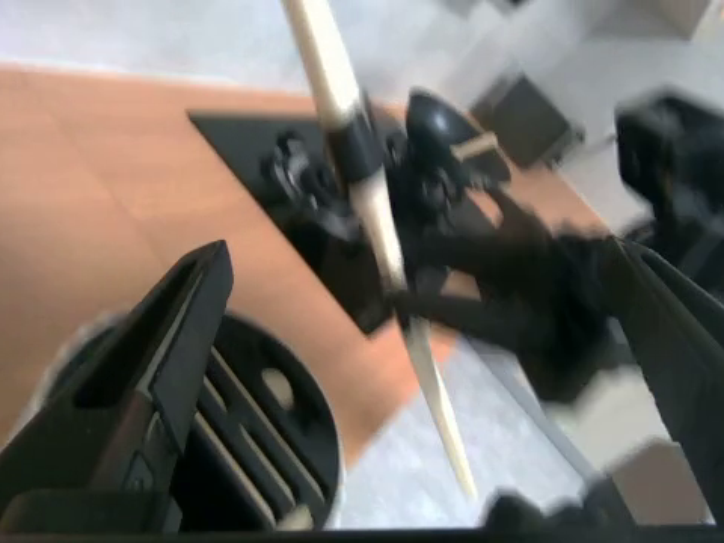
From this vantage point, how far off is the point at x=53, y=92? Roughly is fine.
57 centimetres
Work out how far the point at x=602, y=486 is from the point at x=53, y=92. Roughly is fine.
73 centimetres
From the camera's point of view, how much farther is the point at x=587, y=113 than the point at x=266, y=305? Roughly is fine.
129 centimetres
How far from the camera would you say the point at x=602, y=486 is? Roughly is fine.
46 centimetres
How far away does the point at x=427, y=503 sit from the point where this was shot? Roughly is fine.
160 centimetres
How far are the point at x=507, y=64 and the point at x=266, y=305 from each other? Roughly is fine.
141 centimetres
